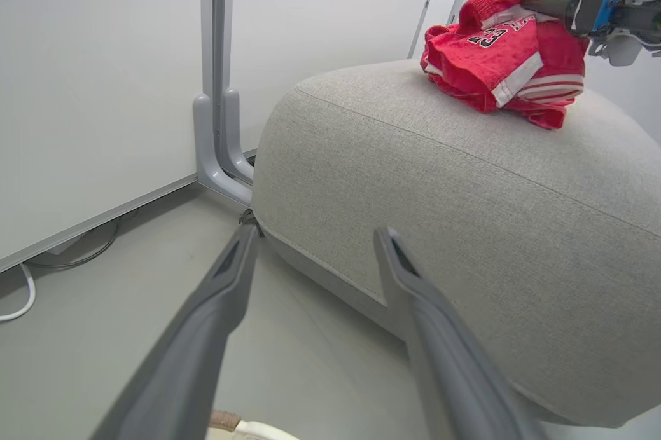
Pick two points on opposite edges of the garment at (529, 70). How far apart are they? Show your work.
Physical size: about 16.6 cm
Opposite edges: (452, 25), (574, 97)
Size in pixels = sqrt((574 - 452)^2 + (97 - 25)^2) = 142 px
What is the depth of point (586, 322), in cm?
27.6
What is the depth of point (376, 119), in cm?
35.6
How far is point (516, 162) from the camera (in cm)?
29.9
